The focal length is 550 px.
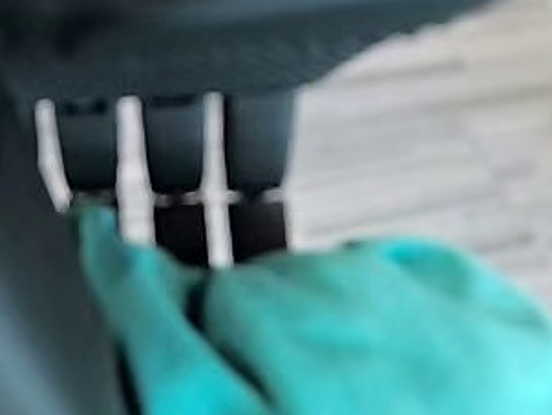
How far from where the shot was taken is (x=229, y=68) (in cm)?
7.1

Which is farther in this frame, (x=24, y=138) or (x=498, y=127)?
(x=498, y=127)

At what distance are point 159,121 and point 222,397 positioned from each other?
62 millimetres

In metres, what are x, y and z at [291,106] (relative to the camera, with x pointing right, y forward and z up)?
(0.003, 0.126, 0.023)

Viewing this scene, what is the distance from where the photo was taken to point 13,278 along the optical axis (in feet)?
0.184

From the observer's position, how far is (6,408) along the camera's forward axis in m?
0.060

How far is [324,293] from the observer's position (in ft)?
0.382

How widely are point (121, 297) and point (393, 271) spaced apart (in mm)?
59

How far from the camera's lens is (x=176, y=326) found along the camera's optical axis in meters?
0.099

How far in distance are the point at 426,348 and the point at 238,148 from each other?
0.057 meters

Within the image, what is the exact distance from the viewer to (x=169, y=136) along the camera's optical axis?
127 mm

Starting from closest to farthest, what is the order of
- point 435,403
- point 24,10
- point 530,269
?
point 24,10 → point 435,403 → point 530,269

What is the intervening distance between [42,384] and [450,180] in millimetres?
879

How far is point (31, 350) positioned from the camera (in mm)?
59

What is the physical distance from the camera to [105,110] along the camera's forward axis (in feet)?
0.392

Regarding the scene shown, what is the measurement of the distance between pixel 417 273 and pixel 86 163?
0.082 meters

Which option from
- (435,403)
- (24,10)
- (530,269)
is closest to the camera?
(24,10)

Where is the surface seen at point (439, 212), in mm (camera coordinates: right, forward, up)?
(229, 865, -7)

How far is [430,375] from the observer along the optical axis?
11.2cm

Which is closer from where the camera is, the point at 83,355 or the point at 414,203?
the point at 83,355

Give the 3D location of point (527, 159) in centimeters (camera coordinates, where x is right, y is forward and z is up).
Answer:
(37.2, 93.4, 7.4)

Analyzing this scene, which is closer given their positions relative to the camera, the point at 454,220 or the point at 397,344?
the point at 397,344

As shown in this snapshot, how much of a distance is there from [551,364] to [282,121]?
72mm
